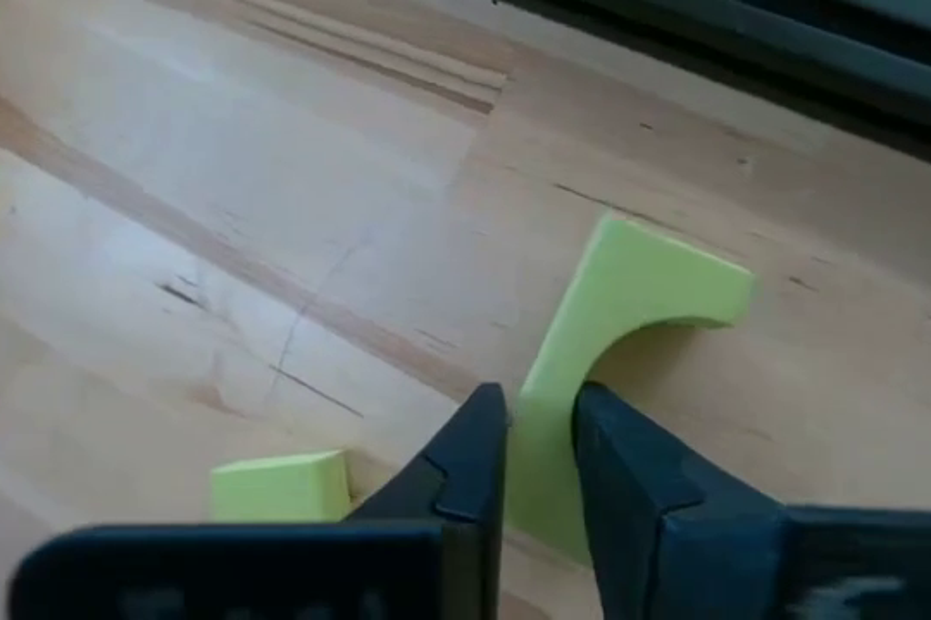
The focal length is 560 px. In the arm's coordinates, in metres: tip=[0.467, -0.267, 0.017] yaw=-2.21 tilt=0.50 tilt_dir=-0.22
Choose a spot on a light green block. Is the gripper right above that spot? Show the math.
Light green block: pixel (285, 489)
Spot straight below the gripper: (538, 405)
Gap right in the picture ≈ -0.053 m
Gap up in the picture ≈ -0.019 m
Picture right, in the arm's axes = (cos(yaw), sin(yaw)) = (cos(-2.21), sin(-2.21)) = (-0.597, -0.803)
Picture up, in the arm's axes = (-sin(yaw), cos(yaw)) = (0.803, -0.597)
Move = gap right · picture right + gap up · picture up = -0.053 · (-0.597, -0.803) + (-0.019) · (0.803, -0.597) = (0.016, 0.054) m
Goal = tip + move = (0.467, -0.267) + (0.016, 0.054) = (0.483, -0.213) m
Distance to move = √(0.016² + 0.054²) = 0.056 m
Lined up (within 0.02 m)? 0.056 ≥ 0.02, so no
